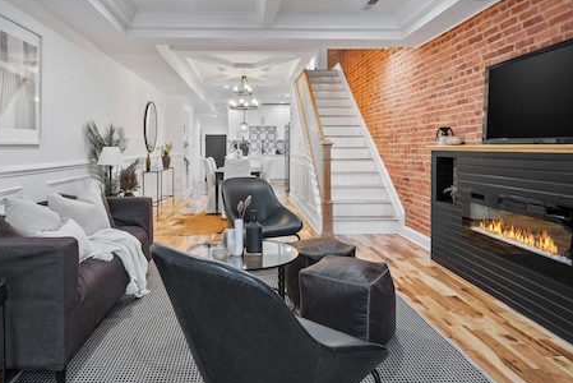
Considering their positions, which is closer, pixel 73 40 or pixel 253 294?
pixel 253 294

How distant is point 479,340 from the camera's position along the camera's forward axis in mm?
2658

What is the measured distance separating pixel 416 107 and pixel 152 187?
490 centimetres

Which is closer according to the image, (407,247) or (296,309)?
(296,309)

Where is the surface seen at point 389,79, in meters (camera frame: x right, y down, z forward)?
(1.52, -1.66, 5.99)

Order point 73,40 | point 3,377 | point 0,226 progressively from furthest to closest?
1. point 73,40
2. point 0,226
3. point 3,377

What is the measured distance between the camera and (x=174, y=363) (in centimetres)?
230

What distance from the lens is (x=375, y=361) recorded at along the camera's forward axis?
1521 mm

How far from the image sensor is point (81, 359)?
231cm

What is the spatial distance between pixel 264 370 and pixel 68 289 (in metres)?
1.14

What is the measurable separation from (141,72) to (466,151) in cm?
489

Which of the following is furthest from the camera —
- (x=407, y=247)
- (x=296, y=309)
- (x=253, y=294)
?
(x=407, y=247)

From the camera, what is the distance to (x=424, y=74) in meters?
4.92

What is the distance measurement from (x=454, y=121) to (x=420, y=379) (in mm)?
2849

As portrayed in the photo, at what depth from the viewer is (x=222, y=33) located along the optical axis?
4.35 m

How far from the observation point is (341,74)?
8356 mm

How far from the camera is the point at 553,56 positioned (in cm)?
287

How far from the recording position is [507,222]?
3317 millimetres

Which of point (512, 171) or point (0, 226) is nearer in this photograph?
point (0, 226)

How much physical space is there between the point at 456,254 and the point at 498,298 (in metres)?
0.65

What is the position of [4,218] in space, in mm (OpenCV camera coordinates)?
(-1636, 157, 2306)

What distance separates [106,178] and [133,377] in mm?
3115

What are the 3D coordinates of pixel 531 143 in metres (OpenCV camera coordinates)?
(1.81, -0.36, 3.09)
